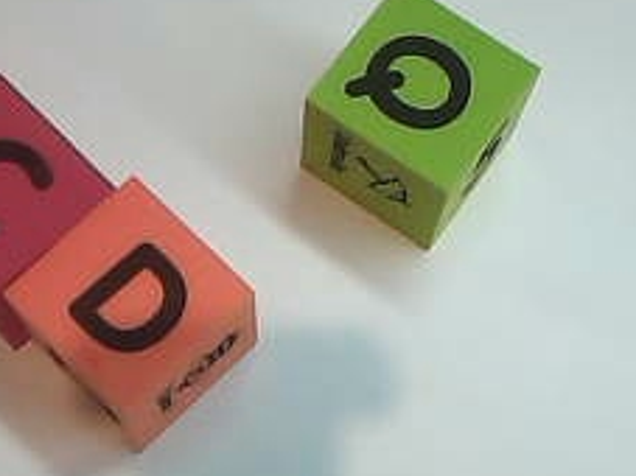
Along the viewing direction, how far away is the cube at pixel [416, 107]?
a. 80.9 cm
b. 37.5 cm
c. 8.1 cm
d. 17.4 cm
b
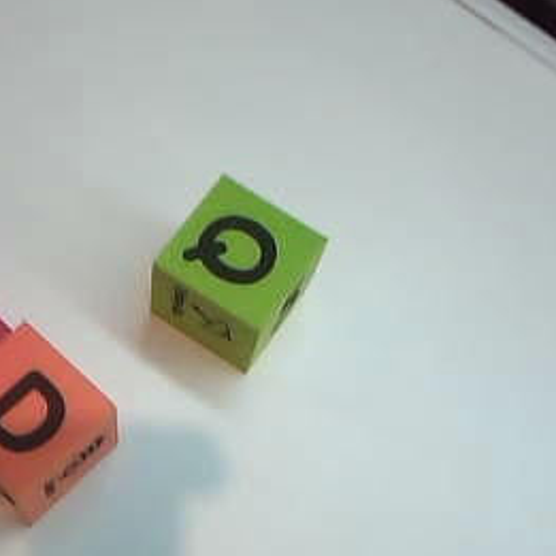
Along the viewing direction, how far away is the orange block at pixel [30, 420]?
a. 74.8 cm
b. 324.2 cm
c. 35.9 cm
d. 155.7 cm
c
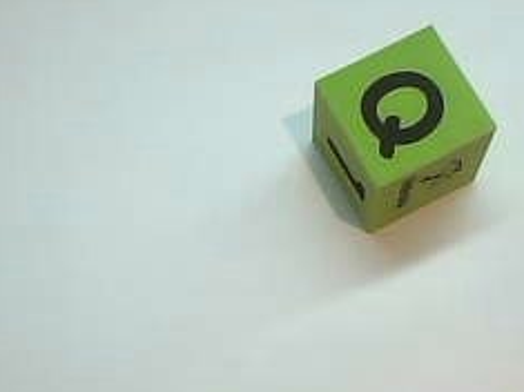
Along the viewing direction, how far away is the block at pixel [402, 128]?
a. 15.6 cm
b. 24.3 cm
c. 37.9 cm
c
